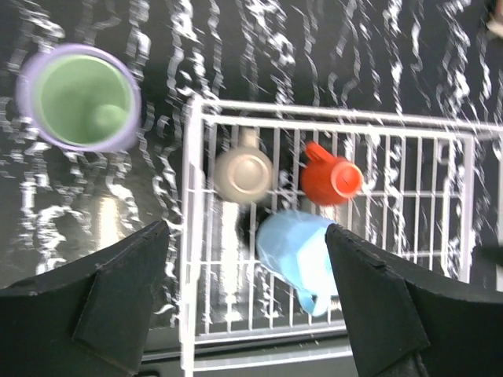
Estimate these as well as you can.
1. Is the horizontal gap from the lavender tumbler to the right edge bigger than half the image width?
Yes.
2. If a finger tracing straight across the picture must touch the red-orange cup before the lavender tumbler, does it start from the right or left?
Right.
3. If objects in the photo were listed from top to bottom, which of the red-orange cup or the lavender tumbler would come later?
The red-orange cup.
